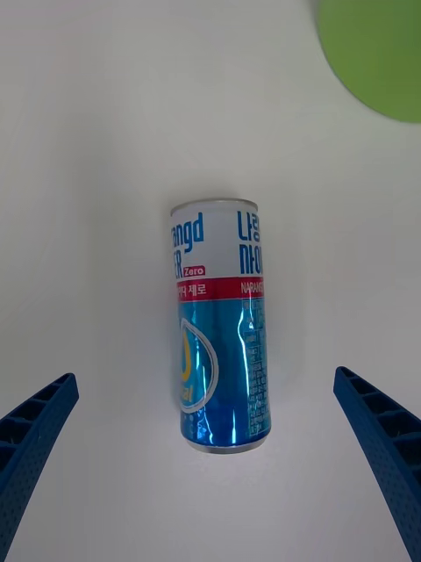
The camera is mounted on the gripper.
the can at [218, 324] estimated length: 132 mm
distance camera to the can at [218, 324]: 178 mm
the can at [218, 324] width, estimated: 48 mm
